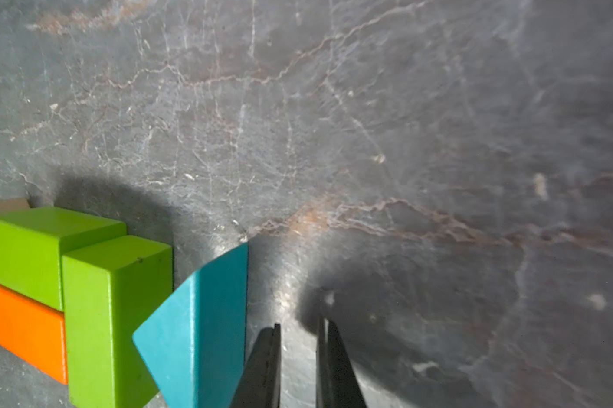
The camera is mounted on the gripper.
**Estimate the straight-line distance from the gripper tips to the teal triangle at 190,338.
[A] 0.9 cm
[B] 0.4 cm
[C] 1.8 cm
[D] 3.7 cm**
D

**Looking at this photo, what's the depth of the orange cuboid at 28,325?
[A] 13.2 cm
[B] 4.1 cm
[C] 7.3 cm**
A

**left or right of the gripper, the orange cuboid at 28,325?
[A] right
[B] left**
B

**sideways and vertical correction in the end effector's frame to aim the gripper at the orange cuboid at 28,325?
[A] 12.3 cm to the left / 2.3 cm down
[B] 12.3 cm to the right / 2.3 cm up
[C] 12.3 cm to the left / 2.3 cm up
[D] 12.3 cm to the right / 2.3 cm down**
A

